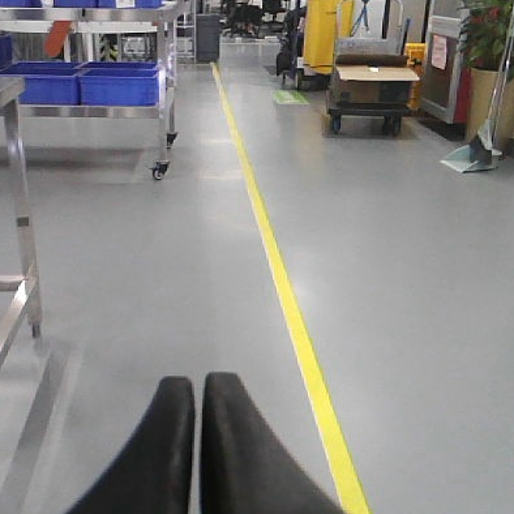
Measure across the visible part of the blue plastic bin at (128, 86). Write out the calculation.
Actual size ≈ 42.4 cm
Edges: (80, 86), (158, 86)
Size in pixels = 158 - 80 = 78 px
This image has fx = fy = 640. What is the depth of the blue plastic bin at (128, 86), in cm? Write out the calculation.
Depth = focal length × actual size / size in pixels = 640 × 42.4 / 78 = 347.9 cm
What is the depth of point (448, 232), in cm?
284.7
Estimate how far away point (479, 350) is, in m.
1.95
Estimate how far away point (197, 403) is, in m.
1.47
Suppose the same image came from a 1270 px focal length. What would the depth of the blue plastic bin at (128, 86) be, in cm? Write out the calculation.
Depth = focal length × actual size / size in pixels = 1270 × 42.4 / 78 = 690.4 cm
